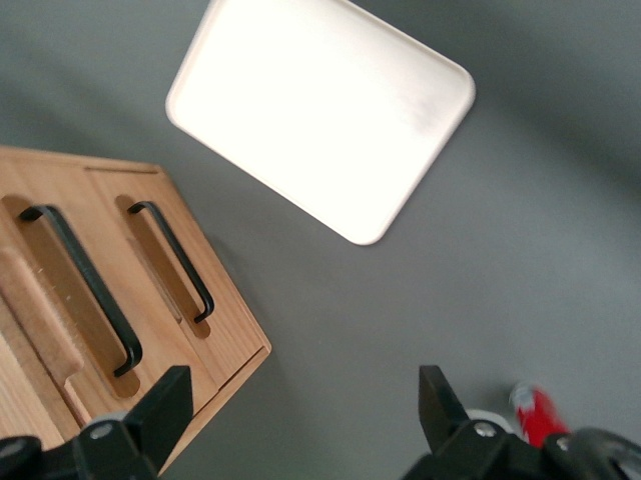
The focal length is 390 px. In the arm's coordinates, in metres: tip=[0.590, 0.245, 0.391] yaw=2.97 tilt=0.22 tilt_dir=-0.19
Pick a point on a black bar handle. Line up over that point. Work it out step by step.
Black bar handle: at (150, 205)
Where the gripper would land: (381, 242)
Offset right in the picture ≈ -0.276 m
Offset up in the picture ≈ 0.060 m
Picture right, in the arm's axes = (cos(yaw), sin(yaw)) = (cos(2.97), sin(2.97)) = (-0.985, 0.171)
Picture up, in the arm's axes = (-sin(yaw), cos(yaw)) = (-0.171, -0.985)
Move = offset right × picture right + offset up × picture up = -0.276 × (-0.985, 0.171) + 0.060 × (-0.171, -0.985) = (0.262, -0.106) m
New position = tip + move = (0.590, 0.245) + (0.262, -0.106) = (0.852, 0.139) m
Distance to move = √(0.262² + (-0.106)²) = 0.283 m
Lined up before the move (within 0.02 m)? 0.283 ≥ 0.02, so no
